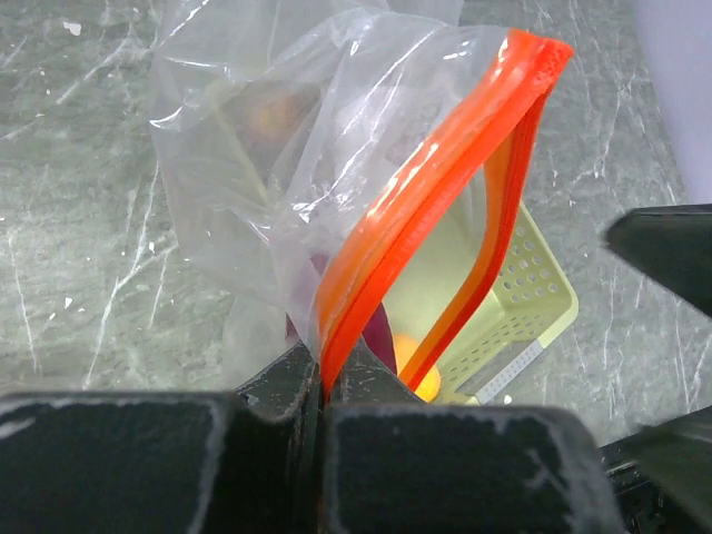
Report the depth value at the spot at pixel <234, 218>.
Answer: roughly 342 mm
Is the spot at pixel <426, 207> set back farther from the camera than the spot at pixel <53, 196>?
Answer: no
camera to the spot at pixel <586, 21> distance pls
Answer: roughly 647 mm
